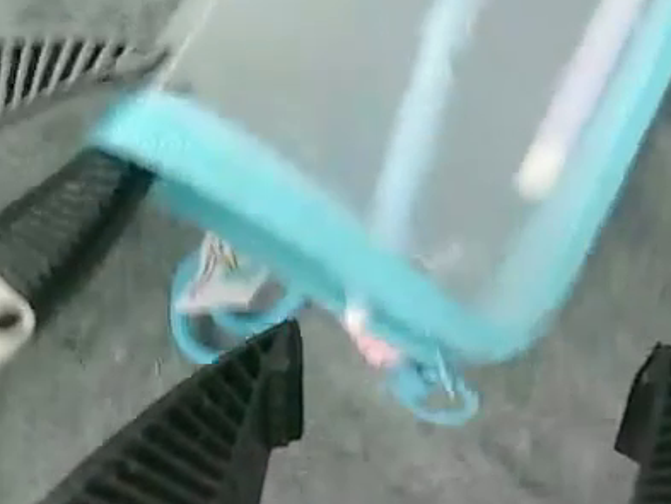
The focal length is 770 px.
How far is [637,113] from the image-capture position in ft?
0.753

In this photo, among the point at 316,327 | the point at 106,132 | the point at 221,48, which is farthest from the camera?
the point at 316,327

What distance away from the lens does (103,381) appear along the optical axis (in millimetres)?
271

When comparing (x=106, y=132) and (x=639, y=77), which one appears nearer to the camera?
(x=106, y=132)

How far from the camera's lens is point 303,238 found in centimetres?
17.6

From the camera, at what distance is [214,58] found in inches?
7.58

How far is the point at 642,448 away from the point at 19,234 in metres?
0.122

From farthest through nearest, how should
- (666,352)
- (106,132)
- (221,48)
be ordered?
(221,48)
(106,132)
(666,352)

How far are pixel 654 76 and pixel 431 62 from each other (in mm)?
70

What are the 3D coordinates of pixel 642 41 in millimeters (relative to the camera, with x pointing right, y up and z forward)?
(97, 66, 237)

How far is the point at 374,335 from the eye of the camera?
0.669ft

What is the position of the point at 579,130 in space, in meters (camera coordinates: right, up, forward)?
(0.077, 0.038, 0.239)

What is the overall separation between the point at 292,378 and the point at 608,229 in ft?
0.585

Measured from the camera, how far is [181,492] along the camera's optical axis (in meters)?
0.093

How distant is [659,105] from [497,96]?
0.203 ft

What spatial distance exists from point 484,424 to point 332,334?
6.4 cm

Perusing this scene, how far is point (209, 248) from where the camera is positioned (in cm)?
25.5

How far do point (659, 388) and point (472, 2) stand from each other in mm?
159

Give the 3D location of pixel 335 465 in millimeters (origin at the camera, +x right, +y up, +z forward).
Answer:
(0, -76, 277)

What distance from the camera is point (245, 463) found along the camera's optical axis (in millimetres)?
103

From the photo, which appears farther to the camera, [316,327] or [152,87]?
[316,327]

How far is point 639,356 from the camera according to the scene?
0.271 m

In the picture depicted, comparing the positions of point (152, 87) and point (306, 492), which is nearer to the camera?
point (152, 87)
